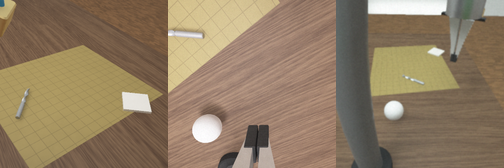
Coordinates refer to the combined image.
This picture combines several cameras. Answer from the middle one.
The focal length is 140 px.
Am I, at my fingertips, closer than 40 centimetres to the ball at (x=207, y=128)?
Yes.
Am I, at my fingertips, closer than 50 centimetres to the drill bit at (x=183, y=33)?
Yes.
